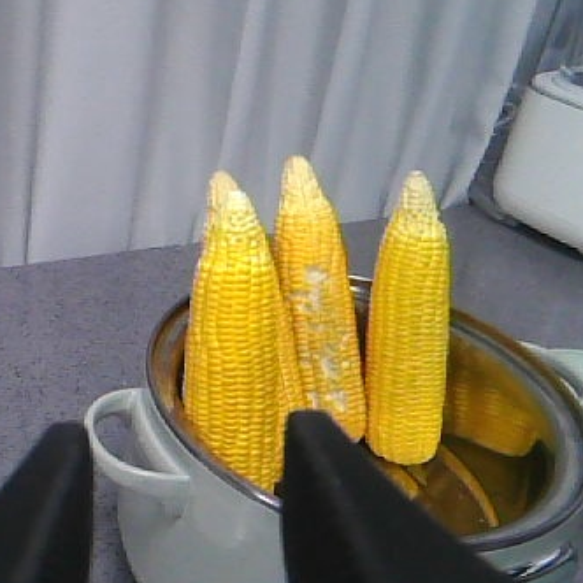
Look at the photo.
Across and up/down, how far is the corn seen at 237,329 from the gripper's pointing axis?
3.2 cm right and 11.7 cm down.

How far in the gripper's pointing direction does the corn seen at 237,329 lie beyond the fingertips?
28.0 cm.

